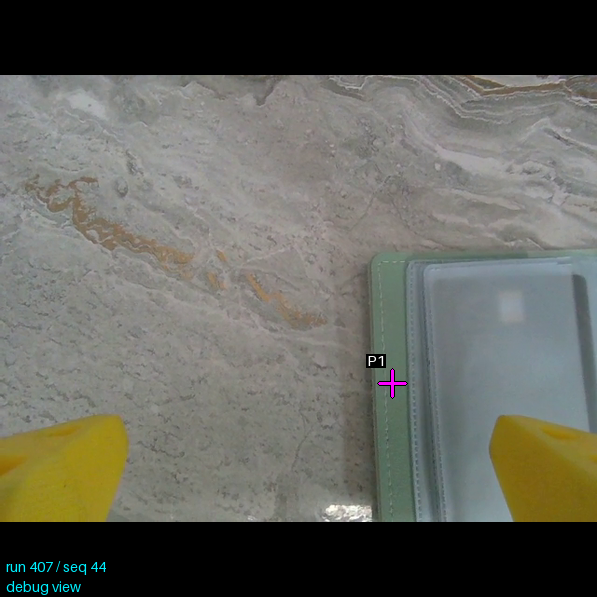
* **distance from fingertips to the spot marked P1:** 1.8 inches.
